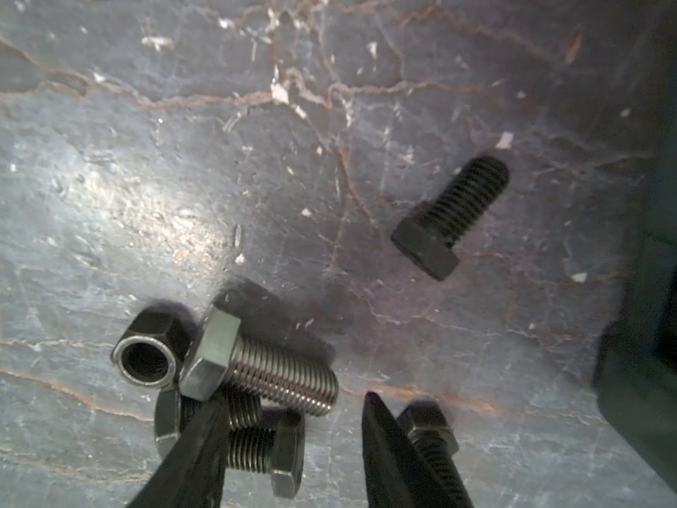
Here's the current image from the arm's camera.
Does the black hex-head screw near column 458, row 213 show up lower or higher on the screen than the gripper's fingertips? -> In the image, the black hex-head screw near column 458, row 213 appears higher than the gripper's fingertips.
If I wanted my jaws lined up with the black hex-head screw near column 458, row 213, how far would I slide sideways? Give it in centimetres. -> Around 4.5 centimetres right.
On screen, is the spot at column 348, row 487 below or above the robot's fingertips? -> In the image, the spot at column 348, row 487 is below the robot's fingertips.
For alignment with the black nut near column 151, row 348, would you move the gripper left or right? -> Left.
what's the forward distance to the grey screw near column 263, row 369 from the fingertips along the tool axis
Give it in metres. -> The grey screw near column 263, row 369: 0.007 metres.
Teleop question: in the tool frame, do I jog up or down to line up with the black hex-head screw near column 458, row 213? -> Shift up.
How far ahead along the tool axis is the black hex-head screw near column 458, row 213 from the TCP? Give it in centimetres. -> Estimated 1.4 centimetres.
